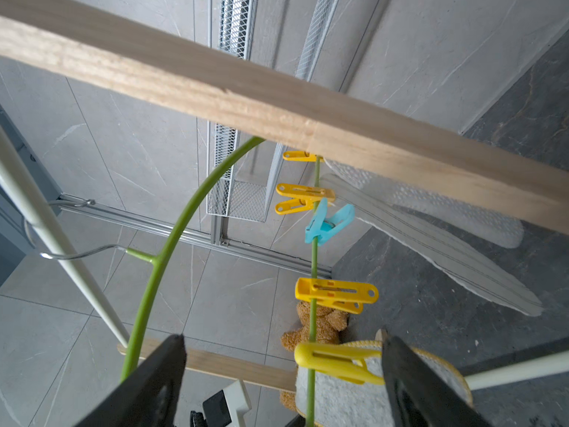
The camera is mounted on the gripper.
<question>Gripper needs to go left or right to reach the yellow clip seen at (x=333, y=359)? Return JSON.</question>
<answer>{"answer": "right"}</answer>
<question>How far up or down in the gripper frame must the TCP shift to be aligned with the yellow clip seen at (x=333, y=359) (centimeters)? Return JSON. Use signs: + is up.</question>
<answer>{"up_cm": -4.4}</answer>
